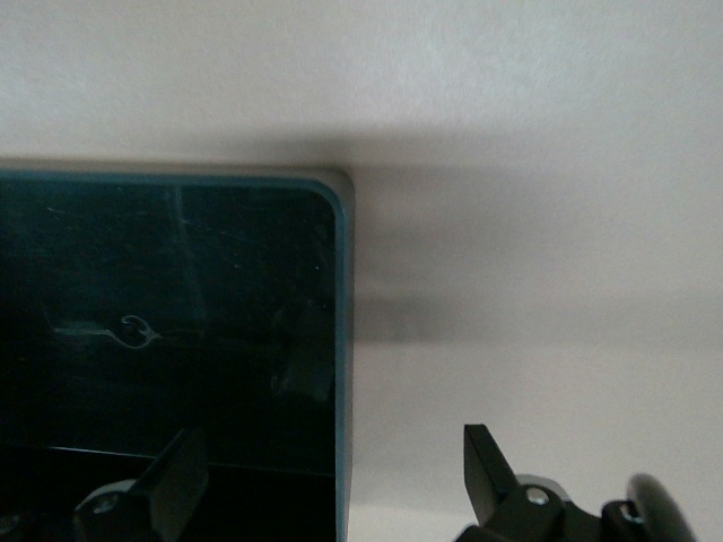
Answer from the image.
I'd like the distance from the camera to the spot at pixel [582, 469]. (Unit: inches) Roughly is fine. About 12 in.
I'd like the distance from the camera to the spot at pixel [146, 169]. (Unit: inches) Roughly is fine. About 10 in.
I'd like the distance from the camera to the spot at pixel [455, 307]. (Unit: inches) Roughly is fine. About 11 in.
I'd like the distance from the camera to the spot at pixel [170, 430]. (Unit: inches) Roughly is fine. About 13 in.
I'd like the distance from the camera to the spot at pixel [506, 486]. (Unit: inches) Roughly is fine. About 4 in.
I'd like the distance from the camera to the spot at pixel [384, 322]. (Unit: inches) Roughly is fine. About 11 in.
